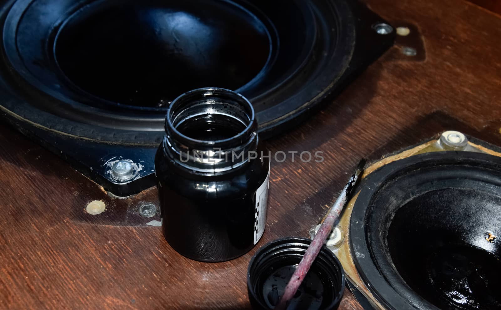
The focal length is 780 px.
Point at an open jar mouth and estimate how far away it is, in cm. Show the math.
Position in the image: (211, 130)
Edge pixels: (166, 131), (257, 128)
Size in the image = √((257 − 166)² + (131 − 128)²) = 91 px
Actual size ≈ 4.1 cm
Depth = focal length × actual size / size in the image = 780 × 4.1 / 91 = 35.1 cm
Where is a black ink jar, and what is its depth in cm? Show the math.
Position in the image: (212, 175)
Edge pixels: (209, 88), (215, 260)
Size in the image = √((215 − 209)² + (260 − 88)²) = 172 px
Actual size ≈ 7.7 cm
Depth = focal length × actual size / size in the image = 780 × 7.7 / 172 = 34.9 cm
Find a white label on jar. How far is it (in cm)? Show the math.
Position in the image: (261, 209)
Edge pixels: (256, 243), (268, 169)
Size in the image = √((268 − 256)² + (243 − 169)²) = 75 px
Actual size ≈ 3.5 cm
Depth = focal length × actual size / size in the image = 780 × 3.5 / 75 = 36.4 cm
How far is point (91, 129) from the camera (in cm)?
41.3
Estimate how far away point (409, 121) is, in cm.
45.0
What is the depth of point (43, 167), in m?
0.41
